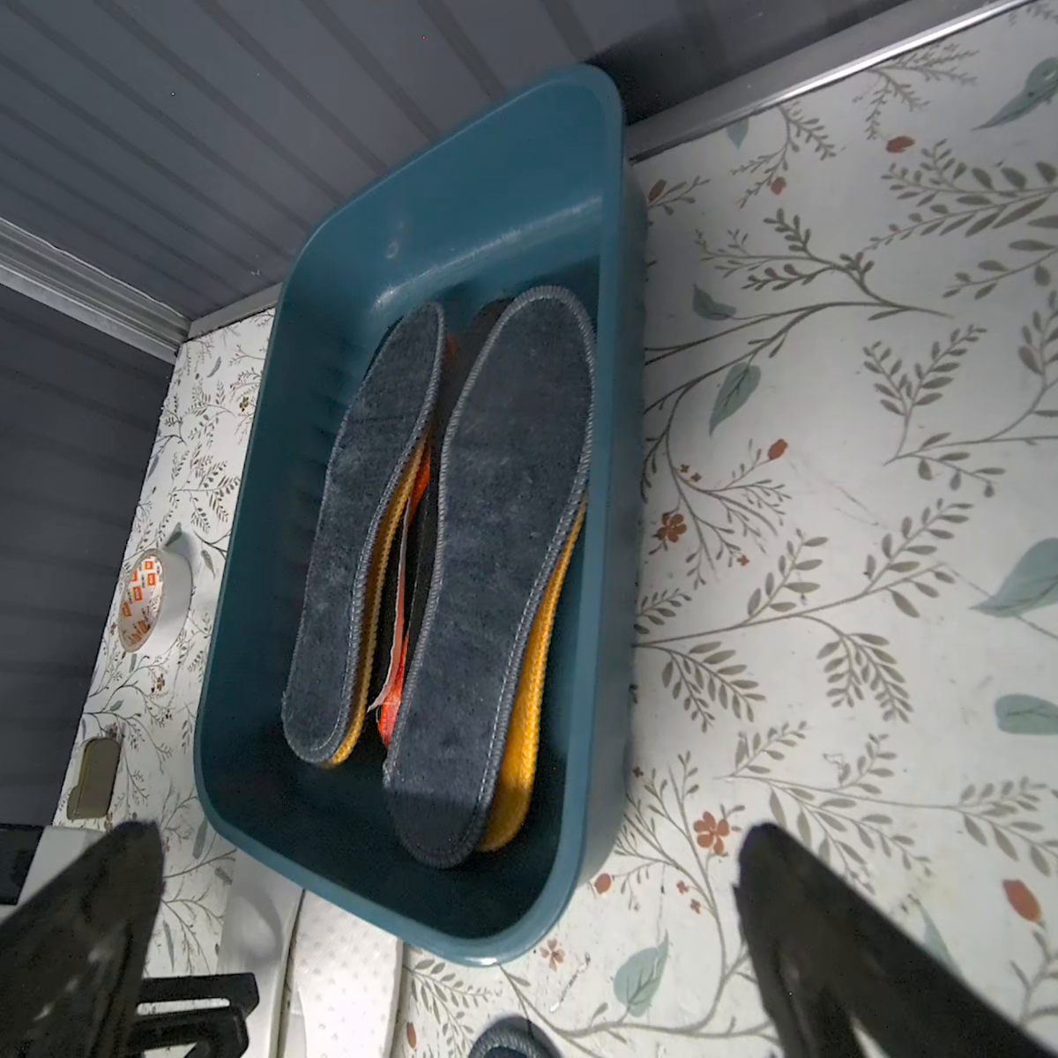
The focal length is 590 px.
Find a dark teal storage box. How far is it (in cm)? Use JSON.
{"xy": [511, 207], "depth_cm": 33.6}
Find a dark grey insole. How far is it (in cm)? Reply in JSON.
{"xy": [517, 438], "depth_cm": 28.4}
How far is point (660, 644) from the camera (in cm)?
25.3
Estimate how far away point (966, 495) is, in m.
0.198
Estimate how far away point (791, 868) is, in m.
0.081
